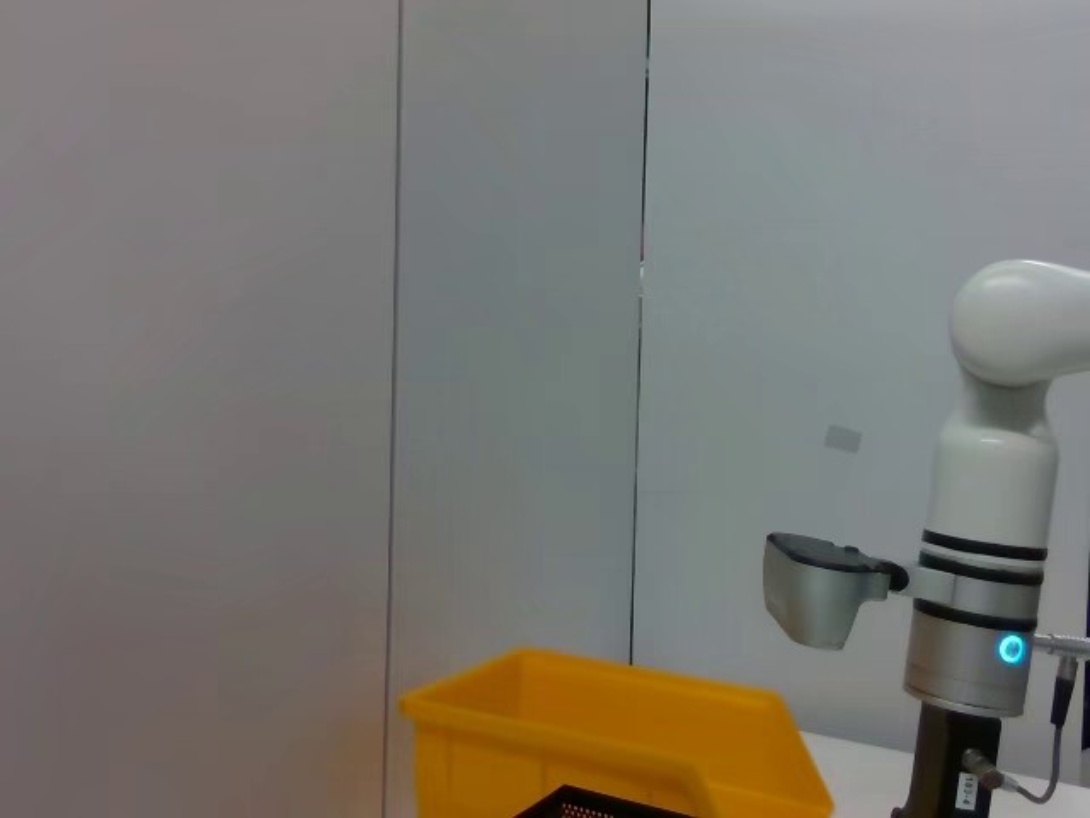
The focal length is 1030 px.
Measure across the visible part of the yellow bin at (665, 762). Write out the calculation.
Physical span ≈ 22.5 cm
Edges: (416, 734), (797, 734)
Span in pixels = 797 − 416 = 381 px
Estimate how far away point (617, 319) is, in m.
0.996
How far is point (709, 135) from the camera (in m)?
1.021
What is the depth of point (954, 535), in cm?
53.4
